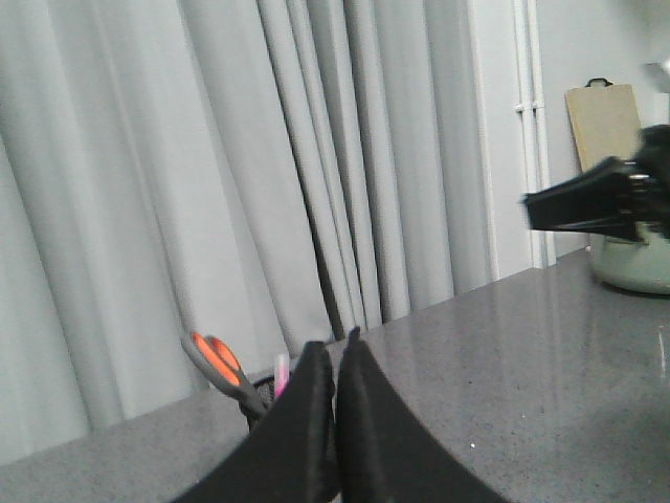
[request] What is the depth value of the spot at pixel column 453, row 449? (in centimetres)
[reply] 52.2 centimetres
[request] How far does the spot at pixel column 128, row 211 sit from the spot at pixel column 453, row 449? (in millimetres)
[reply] 472 millimetres
